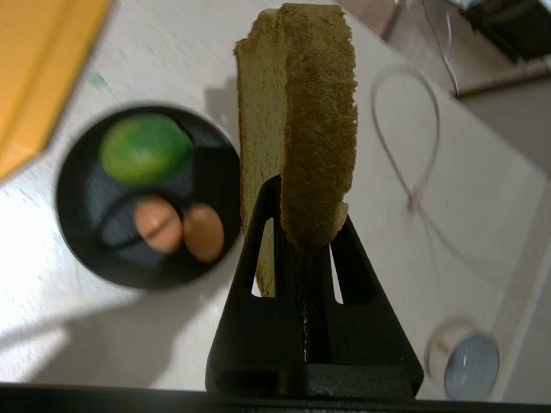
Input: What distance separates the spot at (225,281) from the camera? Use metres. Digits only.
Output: 0.452
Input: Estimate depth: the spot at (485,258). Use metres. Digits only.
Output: 0.635
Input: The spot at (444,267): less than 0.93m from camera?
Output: yes
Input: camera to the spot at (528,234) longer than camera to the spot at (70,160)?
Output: yes
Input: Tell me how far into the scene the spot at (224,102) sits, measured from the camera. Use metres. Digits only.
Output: 0.439
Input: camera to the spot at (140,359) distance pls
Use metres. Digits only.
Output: 0.415
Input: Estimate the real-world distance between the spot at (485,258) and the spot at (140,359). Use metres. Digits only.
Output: 0.560
